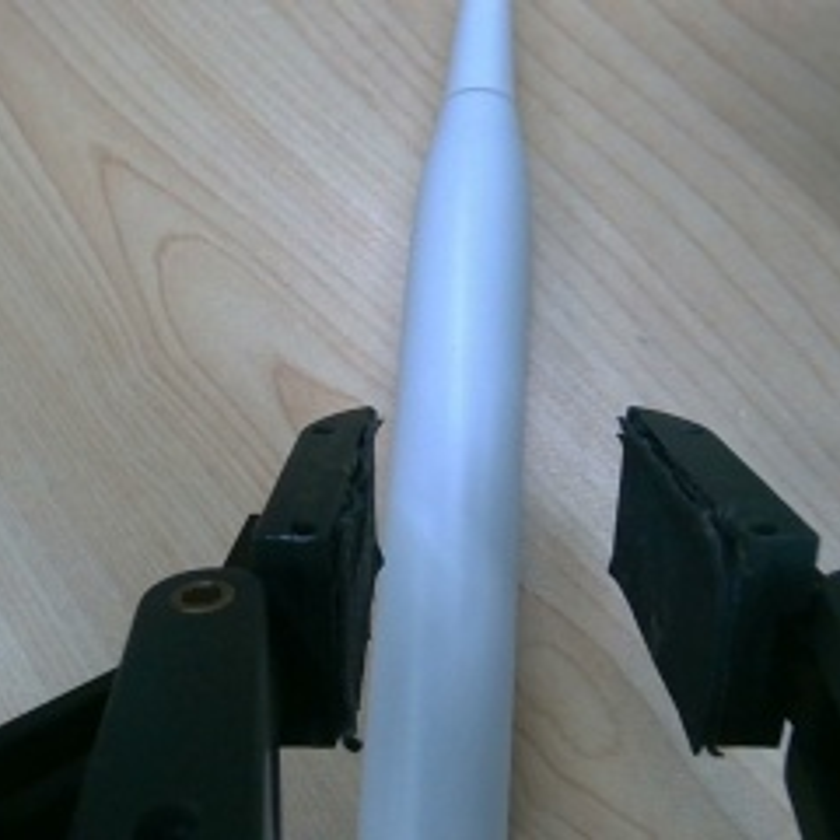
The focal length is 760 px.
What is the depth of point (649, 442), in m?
0.09
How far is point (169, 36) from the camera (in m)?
0.19
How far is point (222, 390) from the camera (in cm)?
16.4
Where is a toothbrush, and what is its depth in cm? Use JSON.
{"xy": [435, 789], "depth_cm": 12.3}
